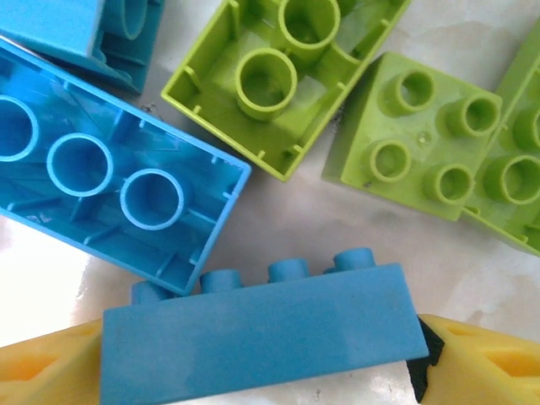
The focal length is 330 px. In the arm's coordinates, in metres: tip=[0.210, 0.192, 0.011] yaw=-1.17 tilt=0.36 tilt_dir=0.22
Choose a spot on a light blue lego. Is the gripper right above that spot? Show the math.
Light blue lego: at (231, 337)
Going straight down, the gripper lands at: (272, 331)
Gap right in the picture ≈ -0.011 m
Gap up in the picture ≈ 0.011 m
Picture right, in the arm's axes = (cos(yaw), sin(yaw)) = (cos(-1.17), sin(-1.17)) = (0.390, -0.921)
Picture up, in the arm's axes = (-sin(yaw), cos(yaw)) = (0.921, 0.390)
Move = gap right · picture right + gap up · picture up = -0.011 · (0.390, -0.921) + 0.011 · (0.921, 0.390) = (0.006, 0.014) m
New position = tip + move = (0.210, 0.192) + (0.006, 0.014) = (0.216, 0.206) m
Distance to move = √(0.006² + 0.014²) = 0.015 m
Lined up (within 0.02 m)? 0.015 < 0.02, so yes
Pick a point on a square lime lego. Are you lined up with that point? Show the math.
Square lime lego: at (411, 143)
Going straight down, the gripper lands at: (272, 331)
Gap right in the picture ≈ 0.031 m
Gap up in the picture ≈ 0.051 m
Picture right, in the arm's axes = (cos(yaw), sin(yaw)) = (cos(-1.17), sin(-1.17)) = (0.390, -0.921)
Picture up, in the arm's axes = (-sin(yaw), cos(yaw)) = (0.921, 0.390)
Move = gap right · picture right + gap up · picture up = 0.031 · (0.390, -0.921) + 0.051 · (0.921, 0.390) = (0.059, -0.009) m
New position = tip + move = (0.210, 0.192) + (0.059, -0.009) = (0.269, 0.183) m
Distance to move = √(0.059² + (-0.009)²) = 0.060 m
Lined up (within 0.02 m)? 0.060 ≥ 0.02, so no
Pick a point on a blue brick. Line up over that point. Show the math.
Blue brick: at (126, 25)
Going straight down, the gripper lands at: (272, 331)
Gap right in the picture ≈ -0.033 m
Gap up in the picture ≈ 0.077 m
Picture right, in the arm's axes = (cos(yaw), sin(yaw)) = (cos(-1.17), sin(-1.17)) = (0.390, -0.921)
Picture up, in the arm's axes = (-sin(yaw), cos(yaw)) = (0.921, 0.390)
Move = gap right · picture right + gap up · picture up = -0.033 · (0.390, -0.921) + 0.077 · (0.921, 0.390) = (0.058, 0.060) m
New position = tip + move = (0.210, 0.192) + (0.058, 0.060) = (0.268, 0.252) m
Distance to move = √(0.058² + 0.060²) = 0.083 m
Lined up already (within 0.02 m)? 0.083 ≥ 0.02, so no
